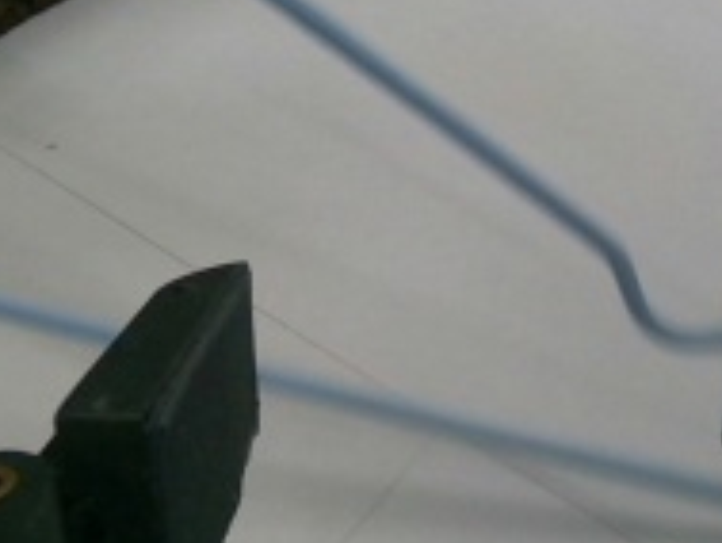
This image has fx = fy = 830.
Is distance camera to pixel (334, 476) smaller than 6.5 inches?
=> No.
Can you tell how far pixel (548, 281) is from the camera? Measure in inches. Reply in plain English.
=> Looking through the camera, pixel (548, 281) is about 9.9 inches away.
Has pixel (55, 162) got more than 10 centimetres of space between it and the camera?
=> Yes.
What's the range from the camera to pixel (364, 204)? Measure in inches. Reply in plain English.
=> From the viewpoint of this photo, pixel (364, 204) is 11.2 inches away.
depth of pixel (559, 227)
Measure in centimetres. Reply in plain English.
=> The depth of pixel (559, 227) is 26.5 centimetres.
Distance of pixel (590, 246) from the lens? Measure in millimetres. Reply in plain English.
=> The distance from the camera to pixel (590, 246) is 257 millimetres.
